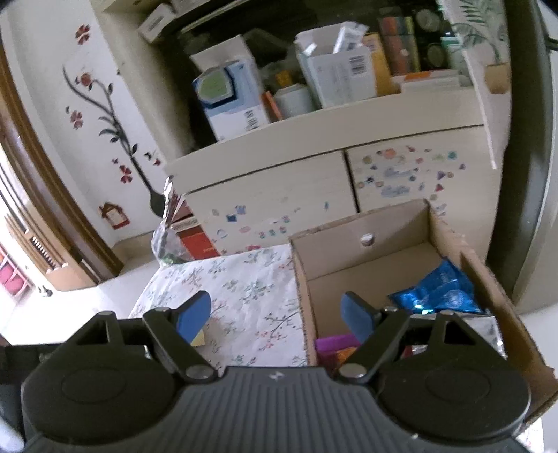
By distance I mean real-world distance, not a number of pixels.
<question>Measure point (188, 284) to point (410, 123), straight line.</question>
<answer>43.9 cm</answer>
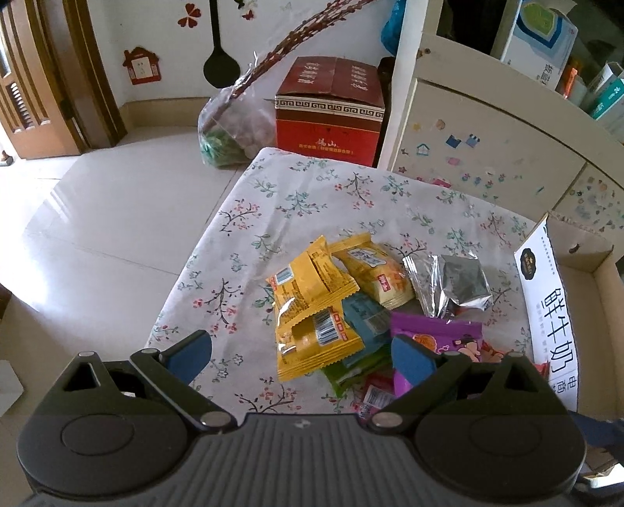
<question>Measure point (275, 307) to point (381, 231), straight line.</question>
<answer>15.0 cm</answer>
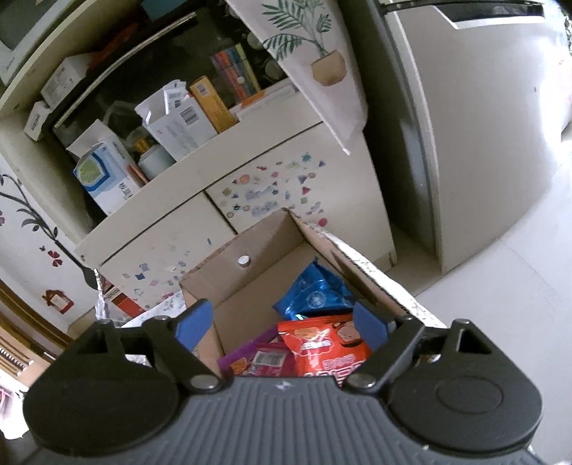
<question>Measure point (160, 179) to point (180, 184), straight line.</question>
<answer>3.2 cm</answer>
